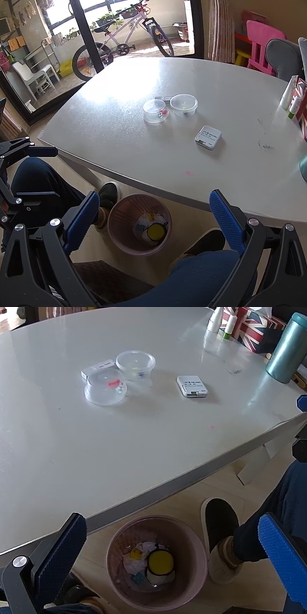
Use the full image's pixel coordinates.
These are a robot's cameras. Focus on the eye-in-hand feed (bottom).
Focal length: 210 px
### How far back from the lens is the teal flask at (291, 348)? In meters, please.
0.312m

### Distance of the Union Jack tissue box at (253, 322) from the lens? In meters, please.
0.389m

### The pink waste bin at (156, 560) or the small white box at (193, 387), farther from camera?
the pink waste bin

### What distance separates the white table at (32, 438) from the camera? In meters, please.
0.231m

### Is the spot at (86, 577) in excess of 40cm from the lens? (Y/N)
Y

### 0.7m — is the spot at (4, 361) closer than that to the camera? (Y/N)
Y

